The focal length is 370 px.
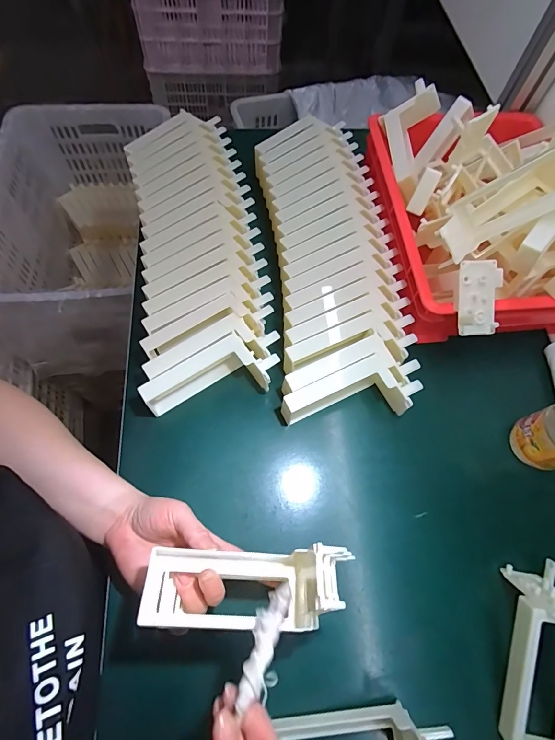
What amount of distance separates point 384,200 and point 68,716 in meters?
0.60

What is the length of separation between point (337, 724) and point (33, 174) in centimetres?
113.5

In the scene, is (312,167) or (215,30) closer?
(312,167)

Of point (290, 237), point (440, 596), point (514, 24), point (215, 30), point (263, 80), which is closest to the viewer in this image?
point (440, 596)

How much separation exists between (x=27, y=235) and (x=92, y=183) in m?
0.27

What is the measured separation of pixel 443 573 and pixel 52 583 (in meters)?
0.35

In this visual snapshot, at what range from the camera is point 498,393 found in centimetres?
46.1

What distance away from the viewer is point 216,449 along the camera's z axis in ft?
1.39

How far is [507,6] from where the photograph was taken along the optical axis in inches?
40.45

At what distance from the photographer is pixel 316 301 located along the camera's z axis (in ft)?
1.46

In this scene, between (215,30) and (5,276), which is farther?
(215,30)

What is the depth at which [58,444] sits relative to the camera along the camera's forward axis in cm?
36.1

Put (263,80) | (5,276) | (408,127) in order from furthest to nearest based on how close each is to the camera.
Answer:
(263,80)
(5,276)
(408,127)

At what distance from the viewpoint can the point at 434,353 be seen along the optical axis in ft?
1.55

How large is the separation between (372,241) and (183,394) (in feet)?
1.02

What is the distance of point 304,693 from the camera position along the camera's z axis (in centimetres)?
33.1

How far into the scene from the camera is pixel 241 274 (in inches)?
17.94

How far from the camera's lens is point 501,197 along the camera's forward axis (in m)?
0.43

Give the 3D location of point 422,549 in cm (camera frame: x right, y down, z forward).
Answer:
(15.1, 18.6, 38.5)

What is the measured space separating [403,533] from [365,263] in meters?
0.32

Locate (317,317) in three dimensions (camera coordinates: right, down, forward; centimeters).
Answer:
(4.7, -6.2, 43.7)

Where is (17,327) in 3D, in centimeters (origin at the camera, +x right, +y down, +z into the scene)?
(-48.3, -8.0, 69.1)

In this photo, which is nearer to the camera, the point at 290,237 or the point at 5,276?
the point at 290,237
